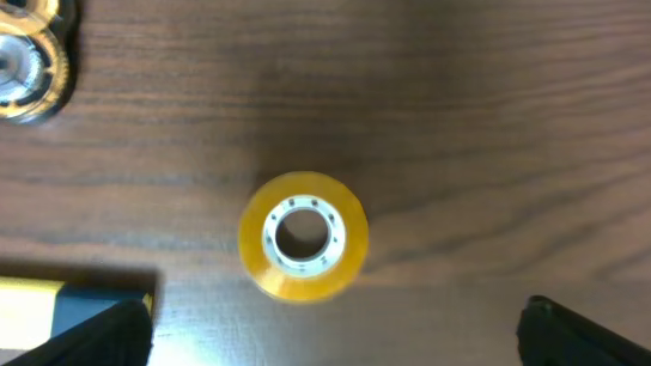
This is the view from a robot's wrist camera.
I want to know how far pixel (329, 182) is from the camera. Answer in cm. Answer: 16.6 centimetres.
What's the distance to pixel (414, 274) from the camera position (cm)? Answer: 18.9 centimetres.
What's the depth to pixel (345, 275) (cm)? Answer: 16.6 centimetres.
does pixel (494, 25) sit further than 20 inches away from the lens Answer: No.
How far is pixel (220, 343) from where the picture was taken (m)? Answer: 0.175 metres.
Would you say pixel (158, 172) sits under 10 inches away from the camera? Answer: Yes.
